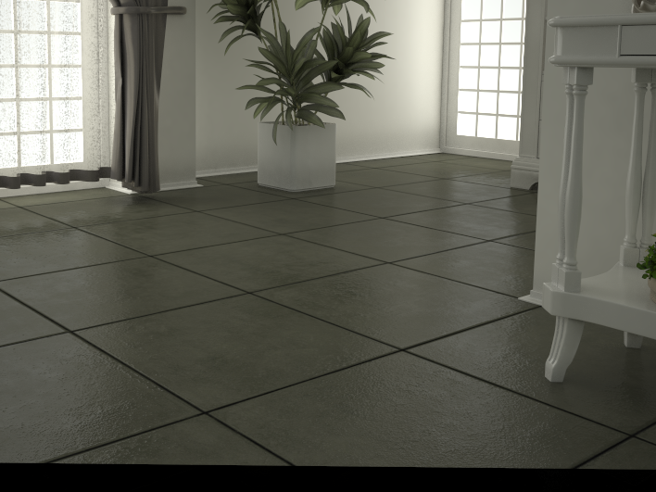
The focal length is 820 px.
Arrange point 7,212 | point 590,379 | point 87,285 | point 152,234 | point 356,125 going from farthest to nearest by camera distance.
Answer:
point 356,125 → point 7,212 → point 152,234 → point 87,285 → point 590,379

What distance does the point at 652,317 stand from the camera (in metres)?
1.72

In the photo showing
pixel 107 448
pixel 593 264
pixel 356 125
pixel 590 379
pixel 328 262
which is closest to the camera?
pixel 107 448

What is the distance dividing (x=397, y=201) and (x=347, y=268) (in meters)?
1.38

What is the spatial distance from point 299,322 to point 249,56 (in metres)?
3.06

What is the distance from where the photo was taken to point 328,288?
258 centimetres

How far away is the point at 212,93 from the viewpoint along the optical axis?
4811 millimetres

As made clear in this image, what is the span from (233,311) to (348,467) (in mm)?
742

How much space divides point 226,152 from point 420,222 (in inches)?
68.8

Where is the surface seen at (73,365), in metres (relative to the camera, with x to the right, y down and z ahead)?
(-0.59, 0.28, 1.89)

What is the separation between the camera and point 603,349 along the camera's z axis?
212cm

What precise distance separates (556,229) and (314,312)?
2.43ft

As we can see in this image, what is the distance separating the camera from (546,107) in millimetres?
2384

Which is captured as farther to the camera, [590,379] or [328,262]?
[328,262]

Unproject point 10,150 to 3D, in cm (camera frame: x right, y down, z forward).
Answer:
(-145, -43, 364)

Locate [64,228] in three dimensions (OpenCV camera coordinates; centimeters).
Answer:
(-109, -7, 334)

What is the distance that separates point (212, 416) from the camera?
1.66m

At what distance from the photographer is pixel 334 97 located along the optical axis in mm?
5495

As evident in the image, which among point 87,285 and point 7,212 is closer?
point 87,285

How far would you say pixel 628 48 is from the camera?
1634 millimetres

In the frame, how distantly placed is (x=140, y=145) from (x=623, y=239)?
92.2 inches

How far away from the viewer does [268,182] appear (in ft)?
14.7

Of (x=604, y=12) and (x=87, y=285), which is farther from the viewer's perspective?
(x=87, y=285)
